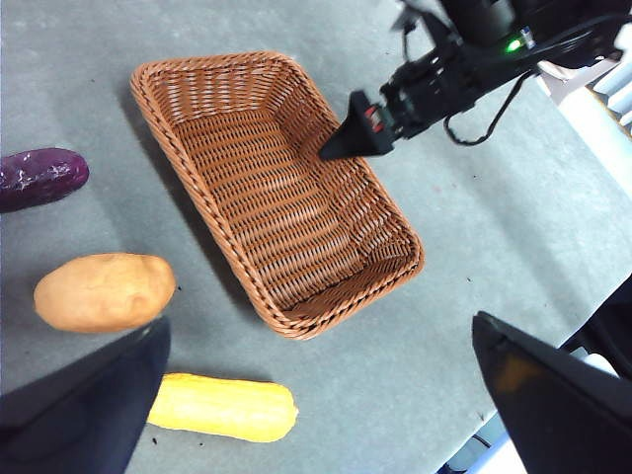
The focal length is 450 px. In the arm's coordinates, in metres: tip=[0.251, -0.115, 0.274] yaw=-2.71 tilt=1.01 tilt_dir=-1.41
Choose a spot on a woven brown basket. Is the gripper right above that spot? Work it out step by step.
Woven brown basket: pixel (317, 242)
Spot straight below the gripper: (185, 458)
Gap right in the picture ~ 0.101 m
Gap up in the picture ~ 0.211 m
Picture right, in the arm's axes = (cos(yaw), sin(yaw)) = (cos(-2.71), sin(-2.71)) = (-0.908, -0.418)
Picture up, in the arm's axes = (-sin(yaw), cos(yaw)) = (0.418, -0.908)
Move = gap right * picture right + gap up * picture up = 0.101 * (-0.908, -0.418) + 0.211 * (0.418, -0.908) = (-0.004, -0.234) m
Target = tip + move = (0.251, -0.115) + (-0.004, -0.234) = (0.247, -0.349) m
Distance to move = sqrt((-0.004)**2 + (-0.234)**2) = 0.234 m
Lined up (within 0.02 m)? 0.234 >= 0.02, so no
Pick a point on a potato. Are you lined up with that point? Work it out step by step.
Potato: pixel (104, 291)
Spot straight below the gripper: (185, 458)
Gap right in the picture ~ -0.079 m
Gap up in the picture ~ 0.093 m
Picture right, in the arm's axes = (cos(yaw), sin(yaw)) = (cos(-2.71), sin(-2.71)) = (-0.908, -0.418)
Picture up, in the arm's axes = (-sin(yaw), cos(yaw)) = (0.418, -0.908)
Move = gap right * picture right + gap up * picture up = -0.079 * (-0.908, -0.418) + 0.093 * (0.418, -0.908) = (0.111, -0.051) m
Target = tip + move = (0.251, -0.115) + (0.111, -0.051) = (0.362, -0.166) m
Distance to move = sqrt(0.111**2 + (-0.051)**2) = 0.122 m
Lined up (within 0.02 m)? 0.122 >= 0.02, so no
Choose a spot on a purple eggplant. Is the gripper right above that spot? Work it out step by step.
Purple eggplant: pixel (36, 177)
Spot straight below the gripper: (185, 458)
Gap right in the picture ~ -0.153 m
Gap up in the picture ~ 0.187 m
Picture right, in the arm's axes = (cos(yaw), sin(yaw)) = (cos(-2.71), sin(-2.71)) = (-0.908, -0.418)
Picture up, in the arm's axes = (-sin(yaw), cos(yaw)) = (0.418, -0.908)
Move = gap right * picture right + gap up * picture up = -0.153 * (-0.908, -0.418) + 0.187 * (0.418, -0.908) = (0.217, -0.106) m
Target = tip + move = (0.251, -0.115) + (0.217, -0.106) = (0.468, -0.221) m
Distance to move = sqrt(0.217**2 + (-0.106)**2) = 0.242 m
Lined up (within 0.02 m)? 0.242 >= 0.02, so no
